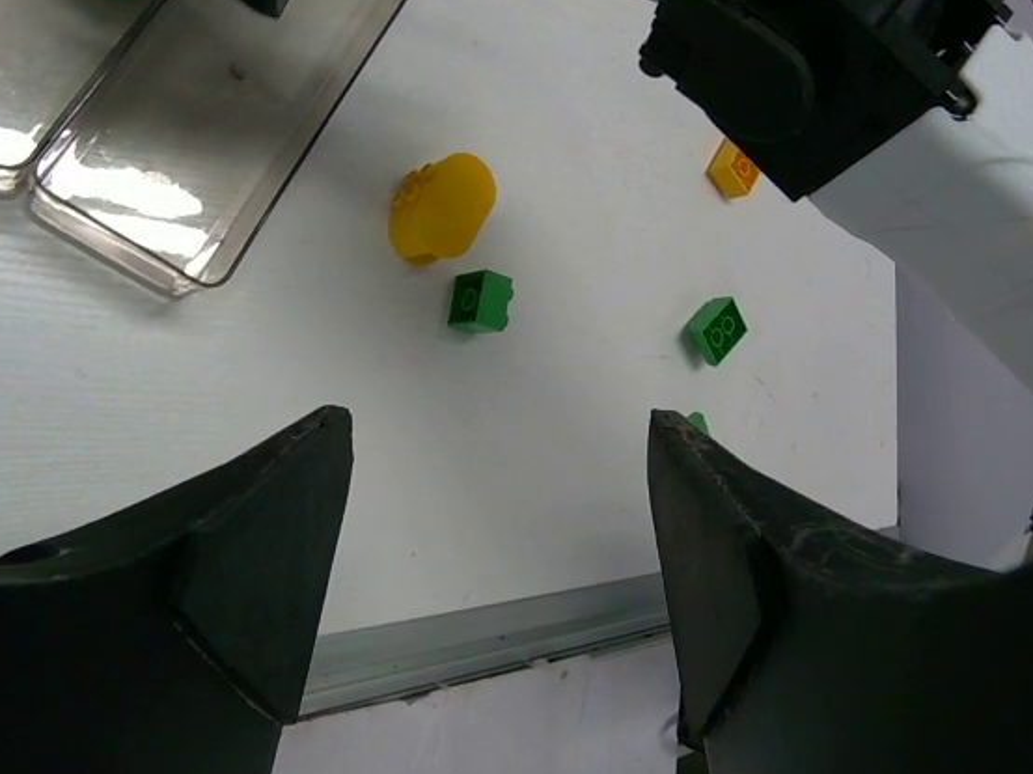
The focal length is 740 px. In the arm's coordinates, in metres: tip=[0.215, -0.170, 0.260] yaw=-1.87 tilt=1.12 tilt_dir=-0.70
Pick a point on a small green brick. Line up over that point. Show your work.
Small green brick: pixel (482, 299)
Going straight down, the gripper lands at: (179, 414)
Error right in the picture: about 0.146 m
Error up in the picture: about 0.064 m
Picture right, in the arm's axes = (cos(yaw), sin(yaw)) = (cos(-1.87), sin(-1.87)) = (-0.295, -0.956)
Picture up, in the arm's axes = (-sin(yaw), cos(yaw)) = (0.956, -0.295)
Move = error right * picture right + error up * picture up = 0.146 * (-0.295, -0.956) + 0.064 * (0.956, -0.295) = (0.018, -0.158) m
Goal = tip + move = (0.215, -0.170) + (0.018, -0.158) = (0.233, -0.328) m
Distance to move = sqrt(0.018^2 + (-0.158)^2) = 0.159 m
Already lined up (within 0.02 m)? 0.159 >= 0.02, so no
